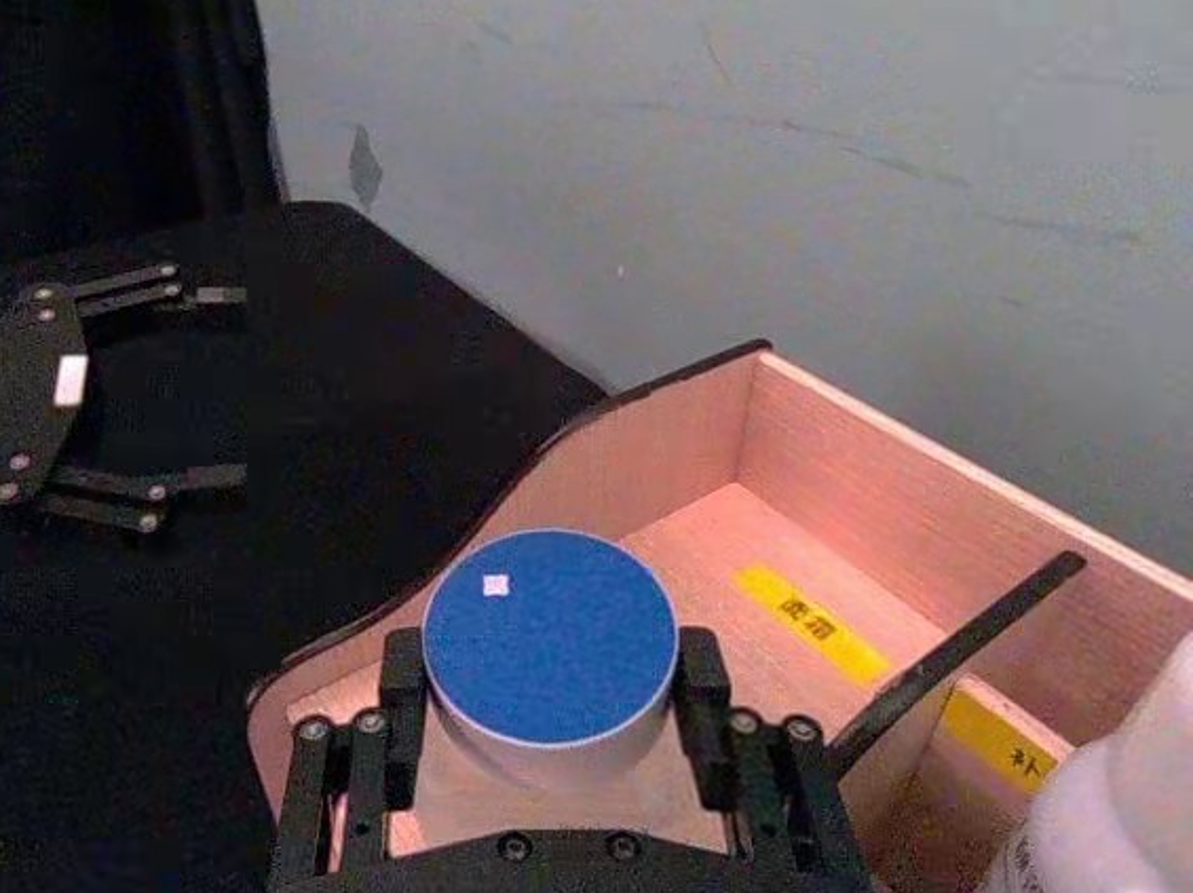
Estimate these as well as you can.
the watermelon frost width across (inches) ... 1.7
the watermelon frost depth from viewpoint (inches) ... 5.8
